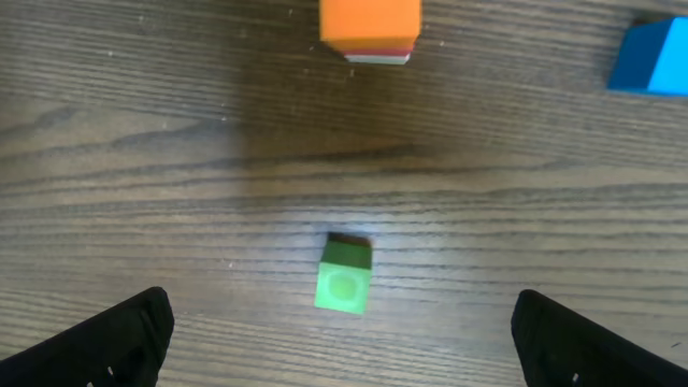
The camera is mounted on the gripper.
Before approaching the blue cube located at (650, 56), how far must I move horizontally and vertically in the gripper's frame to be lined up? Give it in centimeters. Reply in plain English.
Aligning the claw with the blue cube located at (650, 56) in the end effector's frame takes 11.9 cm right and 5.8 cm up.
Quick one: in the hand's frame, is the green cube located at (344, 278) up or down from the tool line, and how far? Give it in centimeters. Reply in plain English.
The up/down move of the end effector in its own frame that lines it up with the green cube located at (344, 278) is 4.3 cm down.
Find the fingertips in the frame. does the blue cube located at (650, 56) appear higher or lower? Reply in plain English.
The blue cube located at (650, 56) is higher in the frame.
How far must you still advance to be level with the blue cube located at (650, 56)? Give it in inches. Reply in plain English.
Along the tool axis, the blue cube located at (650, 56) sits beyond the tool tip by 3.0 in.
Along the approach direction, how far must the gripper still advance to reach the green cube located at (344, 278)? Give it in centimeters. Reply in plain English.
Projected onto the approach axis, the distance from the fingertips to the green cube located at (344, 278) comes to 5.9 cm.
